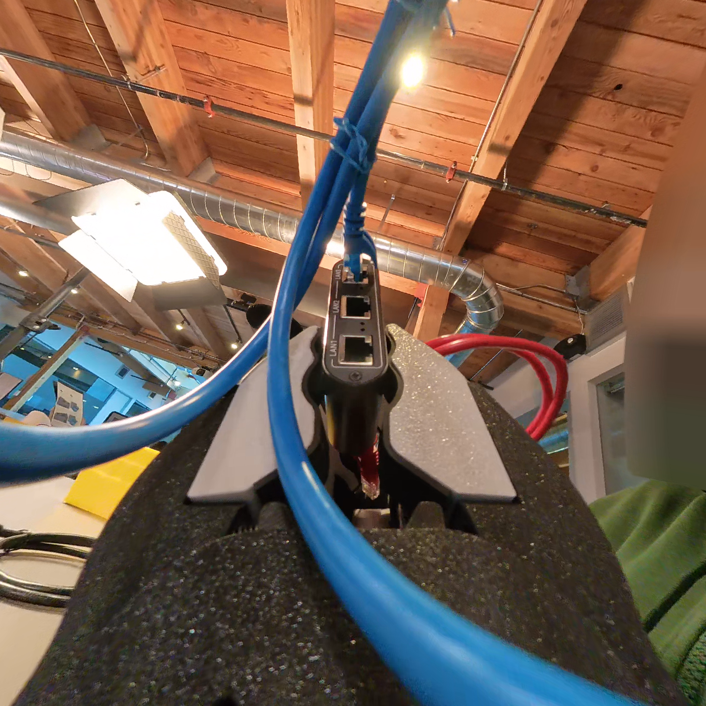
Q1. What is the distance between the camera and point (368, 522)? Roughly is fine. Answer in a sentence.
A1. The distance between the lens and point (368, 522) is 7 inches.

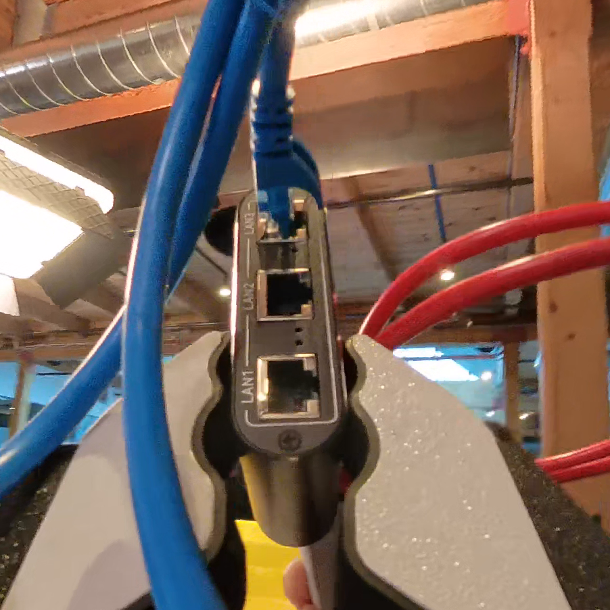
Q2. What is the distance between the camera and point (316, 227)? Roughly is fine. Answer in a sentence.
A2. The distance between the lens and point (316, 227) is 5 inches.

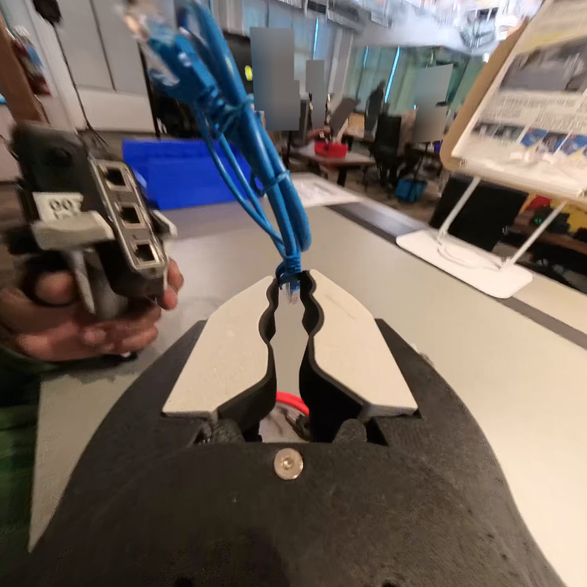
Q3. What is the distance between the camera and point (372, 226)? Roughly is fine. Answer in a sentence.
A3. The distance between the lens and point (372, 226) is 24 inches.

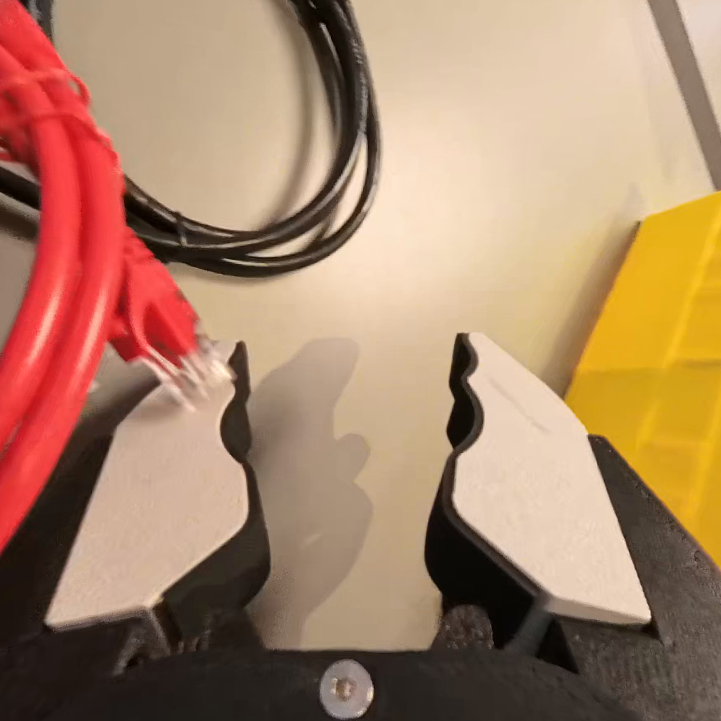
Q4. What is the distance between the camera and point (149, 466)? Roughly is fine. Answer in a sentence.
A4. The distance between the lens and point (149, 466) is 3 inches.

